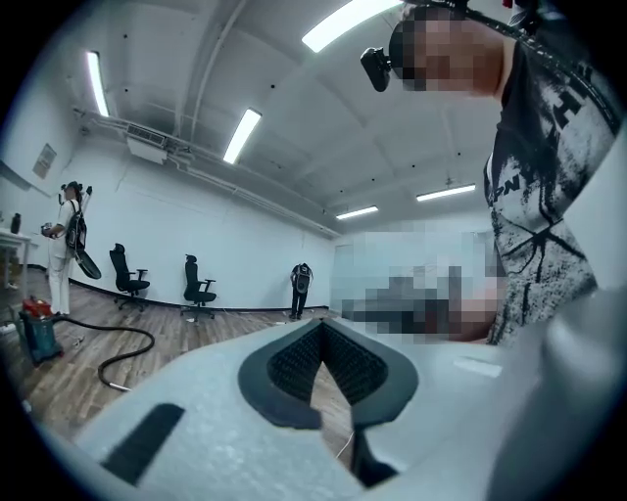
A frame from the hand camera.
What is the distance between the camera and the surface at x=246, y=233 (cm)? ~359.0 cm.
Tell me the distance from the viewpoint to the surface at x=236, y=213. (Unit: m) ~3.428 m.
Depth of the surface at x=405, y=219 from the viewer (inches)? ~158.3 in.
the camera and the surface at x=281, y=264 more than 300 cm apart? Yes.
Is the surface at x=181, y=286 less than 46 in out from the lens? No.
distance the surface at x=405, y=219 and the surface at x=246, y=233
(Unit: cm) ~446.7 cm.
